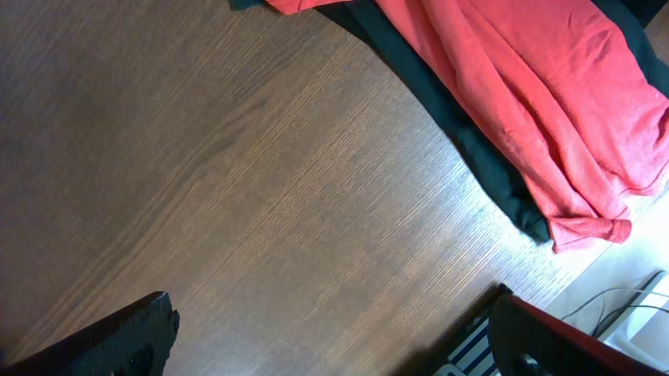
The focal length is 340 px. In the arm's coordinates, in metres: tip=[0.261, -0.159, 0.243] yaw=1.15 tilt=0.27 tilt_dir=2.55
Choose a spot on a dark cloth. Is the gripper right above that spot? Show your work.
Dark cloth: pixel (514, 204)
Going straight down, the gripper lands at: (321, 180)
Gap right in the picture ~ 0.202 m
Gap up in the picture ~ -0.025 m
Picture right, in the arm's axes = (cos(yaw), sin(yaw)) = (cos(1.15), sin(1.15)) = (0.408, 0.913)
Picture up, in the arm's axes = (-sin(yaw), cos(yaw)) = (-0.913, 0.408)
Move = gap right * picture right + gap up * picture up = 0.202 * (0.408, 0.913) + (-0.025) * (-0.913, 0.408) = (0.105, 0.174) m
Goal = tip + move = (0.261, -0.159) + (0.105, 0.174) = (0.366, 0.015) m
Length of the move = sqrt(0.105**2 + 0.174**2) = 0.203 m
Lined up (within 0.02 m)? 0.203 >= 0.02, so no
